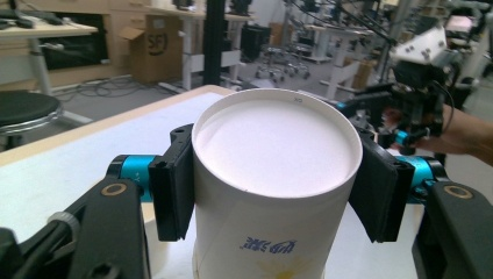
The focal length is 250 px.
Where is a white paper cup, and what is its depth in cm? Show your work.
Location: (276, 142)
Edges: (195, 184), (351, 184)
Apparent span = 351 − 195 = 156 px
Physical span ≈ 4.8 cm
Depth = focal length × physical span ÷ apparent span = 250 × 4.8 ÷ 156 = 7.7 cm
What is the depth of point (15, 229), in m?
0.253
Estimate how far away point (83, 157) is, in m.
0.371
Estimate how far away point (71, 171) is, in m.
0.340
